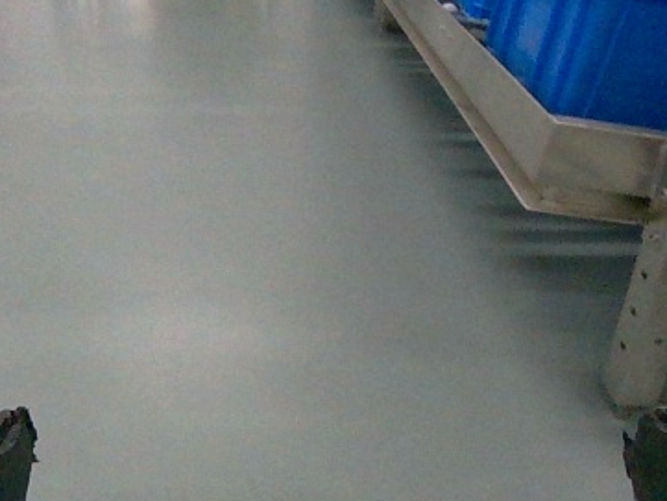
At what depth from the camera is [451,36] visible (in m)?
1.168

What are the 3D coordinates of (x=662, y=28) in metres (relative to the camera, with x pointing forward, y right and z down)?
(0.807, 0.338, -0.229)

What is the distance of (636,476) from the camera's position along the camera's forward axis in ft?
0.337

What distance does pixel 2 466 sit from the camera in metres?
0.088

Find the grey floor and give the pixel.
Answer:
[209,265]

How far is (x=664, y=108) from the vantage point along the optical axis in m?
0.856

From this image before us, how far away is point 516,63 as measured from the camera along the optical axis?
99.0cm

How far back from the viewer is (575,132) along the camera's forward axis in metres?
0.800

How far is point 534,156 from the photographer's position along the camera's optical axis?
0.836 metres

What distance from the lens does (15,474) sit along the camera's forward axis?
9.3 centimetres

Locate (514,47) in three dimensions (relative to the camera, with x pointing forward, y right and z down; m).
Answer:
(1.004, 0.235, -0.266)
